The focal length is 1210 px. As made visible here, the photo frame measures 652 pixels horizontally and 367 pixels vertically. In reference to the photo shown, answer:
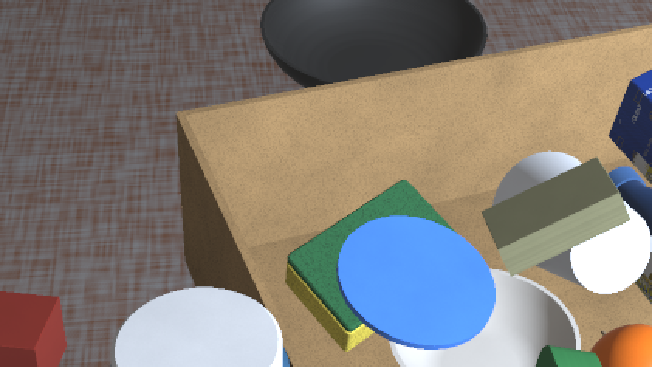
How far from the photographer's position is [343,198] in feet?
2.71

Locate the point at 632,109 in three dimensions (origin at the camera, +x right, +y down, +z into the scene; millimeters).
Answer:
(191, -46, 742)

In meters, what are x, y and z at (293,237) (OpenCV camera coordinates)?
(-0.022, 0.036, 0.829)

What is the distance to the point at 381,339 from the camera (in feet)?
2.48

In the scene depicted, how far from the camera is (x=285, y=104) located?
2.487 ft

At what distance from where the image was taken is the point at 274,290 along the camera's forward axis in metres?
0.79

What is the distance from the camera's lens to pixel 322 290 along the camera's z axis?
2.292 feet

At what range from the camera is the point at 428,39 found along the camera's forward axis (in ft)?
3.33

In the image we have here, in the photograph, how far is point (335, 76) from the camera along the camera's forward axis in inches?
38.57

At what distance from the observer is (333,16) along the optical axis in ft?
3.38

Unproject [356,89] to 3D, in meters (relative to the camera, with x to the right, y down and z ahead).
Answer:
(0.020, -0.060, 0.770)

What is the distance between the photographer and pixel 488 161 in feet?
2.80
